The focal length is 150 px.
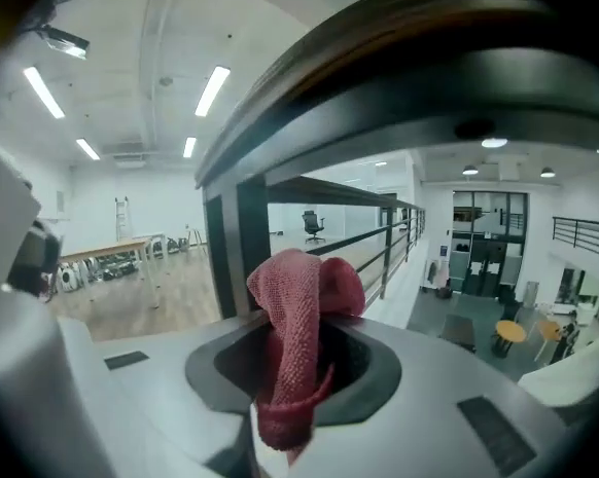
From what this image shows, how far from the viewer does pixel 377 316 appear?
3.794 feet

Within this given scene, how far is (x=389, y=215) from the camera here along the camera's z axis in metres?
1.258

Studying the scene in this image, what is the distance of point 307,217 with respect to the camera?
522.4cm

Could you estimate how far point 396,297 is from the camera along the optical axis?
1.371m

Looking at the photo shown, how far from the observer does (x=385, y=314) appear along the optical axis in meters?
1.166

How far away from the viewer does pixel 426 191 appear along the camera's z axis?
5.722 metres

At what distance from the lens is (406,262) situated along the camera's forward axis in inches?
89.46

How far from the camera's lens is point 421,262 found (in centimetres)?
222.4

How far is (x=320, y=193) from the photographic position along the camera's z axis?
53.3 cm
